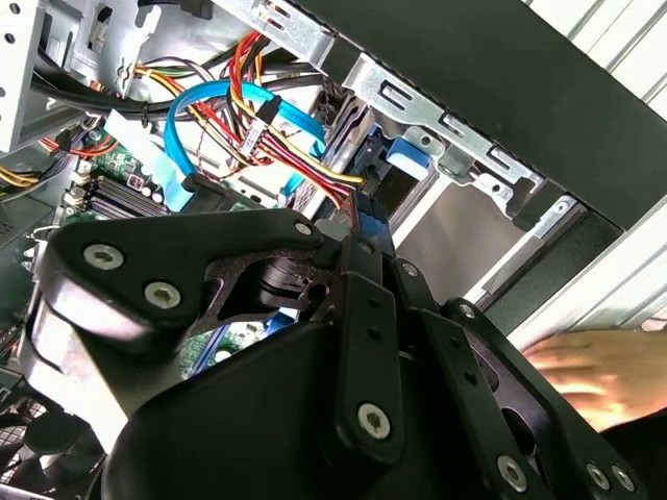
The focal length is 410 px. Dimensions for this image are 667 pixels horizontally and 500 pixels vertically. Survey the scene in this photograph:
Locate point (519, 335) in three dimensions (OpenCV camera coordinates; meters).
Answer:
(0.190, 0.089, 0.416)

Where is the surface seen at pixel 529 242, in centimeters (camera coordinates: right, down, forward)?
(8.1, -0.2, 16.8)

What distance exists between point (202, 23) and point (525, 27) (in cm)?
22.7

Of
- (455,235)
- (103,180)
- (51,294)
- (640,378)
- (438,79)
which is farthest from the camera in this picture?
(640,378)

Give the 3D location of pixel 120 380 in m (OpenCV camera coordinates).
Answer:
(-0.034, 0.021, 0.066)

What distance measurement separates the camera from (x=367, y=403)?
0.067m

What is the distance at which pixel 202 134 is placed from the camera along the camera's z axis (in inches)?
12.22

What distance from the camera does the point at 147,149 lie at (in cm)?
12.1

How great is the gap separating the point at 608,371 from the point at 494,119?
0.346 meters

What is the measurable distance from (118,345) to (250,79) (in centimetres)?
18.9

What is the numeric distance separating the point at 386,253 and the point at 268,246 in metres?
0.046

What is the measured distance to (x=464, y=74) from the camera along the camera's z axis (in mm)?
131

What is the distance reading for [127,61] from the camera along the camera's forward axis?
0.236 m

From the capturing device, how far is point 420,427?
77 mm

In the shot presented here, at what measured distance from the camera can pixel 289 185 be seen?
25.8cm

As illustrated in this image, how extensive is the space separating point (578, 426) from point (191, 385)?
8.4 cm

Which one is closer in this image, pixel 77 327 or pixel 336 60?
pixel 77 327

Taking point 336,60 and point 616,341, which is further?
point 616,341

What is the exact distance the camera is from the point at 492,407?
0.079 metres

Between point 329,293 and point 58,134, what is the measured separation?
0.256 m

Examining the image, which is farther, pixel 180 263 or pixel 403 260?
pixel 403 260

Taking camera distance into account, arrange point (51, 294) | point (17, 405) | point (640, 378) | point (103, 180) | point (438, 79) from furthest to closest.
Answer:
point (640, 378), point (17, 405), point (103, 180), point (438, 79), point (51, 294)

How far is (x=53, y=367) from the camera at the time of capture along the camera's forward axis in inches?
2.91
